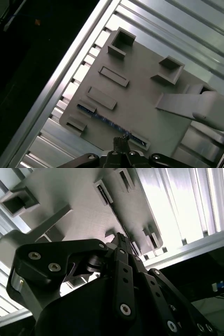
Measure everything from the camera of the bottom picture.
In terms of distance from the camera, does point (51, 218) exceed the tray located at (80, 210)?
Answer: nope
Tell me the distance from the camera to point (74, 268).
Answer: about 4.0 in
Taking 5 in as the threshold, is point (107, 175) beyond it from the camera?
Answer: yep
Tell me which of point (148, 195) and point (189, 247) sits nearer to the lens.
Answer: point (148, 195)
what is distance of point (137, 324) to the camera
Answer: about 2.7 in
Under 15 in from the camera, point (23, 209)?
Answer: yep
